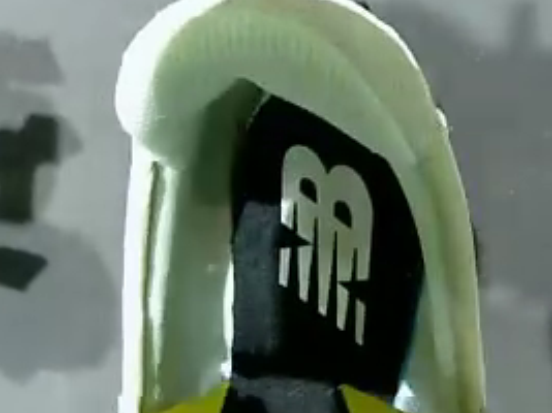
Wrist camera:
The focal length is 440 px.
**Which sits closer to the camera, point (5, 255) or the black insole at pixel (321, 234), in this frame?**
I'd say the black insole at pixel (321, 234).

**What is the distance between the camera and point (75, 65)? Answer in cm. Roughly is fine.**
19 cm or so.

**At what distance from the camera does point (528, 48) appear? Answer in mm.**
Looks like 155 mm.

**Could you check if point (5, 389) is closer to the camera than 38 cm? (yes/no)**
yes

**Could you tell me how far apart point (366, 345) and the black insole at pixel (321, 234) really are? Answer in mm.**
approx 37 mm

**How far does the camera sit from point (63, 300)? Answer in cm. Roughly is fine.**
Point (63, 300) sits about 19 cm away.

